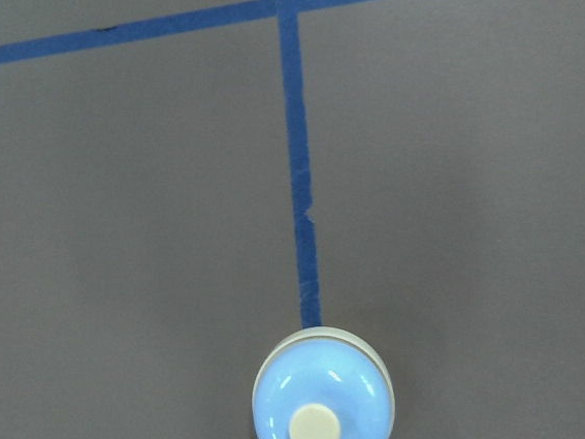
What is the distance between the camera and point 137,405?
243mm

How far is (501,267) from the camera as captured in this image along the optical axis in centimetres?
22.0

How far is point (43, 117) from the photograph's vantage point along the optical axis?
255 mm

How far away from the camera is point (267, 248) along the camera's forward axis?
236mm

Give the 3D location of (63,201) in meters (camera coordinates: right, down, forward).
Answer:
(-0.122, -0.009, 0.252)

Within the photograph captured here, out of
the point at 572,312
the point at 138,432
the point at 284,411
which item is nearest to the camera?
the point at 284,411

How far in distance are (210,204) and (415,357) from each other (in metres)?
0.124

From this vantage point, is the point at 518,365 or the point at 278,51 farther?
the point at 278,51

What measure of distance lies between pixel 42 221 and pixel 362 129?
17.5 cm

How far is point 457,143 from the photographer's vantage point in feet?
0.737

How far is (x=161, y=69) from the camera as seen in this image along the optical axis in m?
0.246

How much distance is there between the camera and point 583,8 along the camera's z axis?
0.218 meters

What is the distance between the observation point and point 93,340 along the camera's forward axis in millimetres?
247

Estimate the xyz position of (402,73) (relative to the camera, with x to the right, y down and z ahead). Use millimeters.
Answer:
(53, -70, 229)

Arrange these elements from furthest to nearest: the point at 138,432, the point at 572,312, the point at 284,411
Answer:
the point at 138,432 → the point at 572,312 → the point at 284,411

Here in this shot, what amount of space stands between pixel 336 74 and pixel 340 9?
3.2 cm

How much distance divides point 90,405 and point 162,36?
19.6 cm

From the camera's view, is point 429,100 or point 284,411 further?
point 429,100

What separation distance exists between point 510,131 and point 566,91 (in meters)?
0.030

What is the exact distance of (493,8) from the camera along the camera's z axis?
0.224 m

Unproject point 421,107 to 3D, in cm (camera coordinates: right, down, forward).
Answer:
(6.1, -5.3, 22.7)

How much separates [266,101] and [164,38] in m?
0.065

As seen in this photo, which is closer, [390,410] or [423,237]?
[390,410]
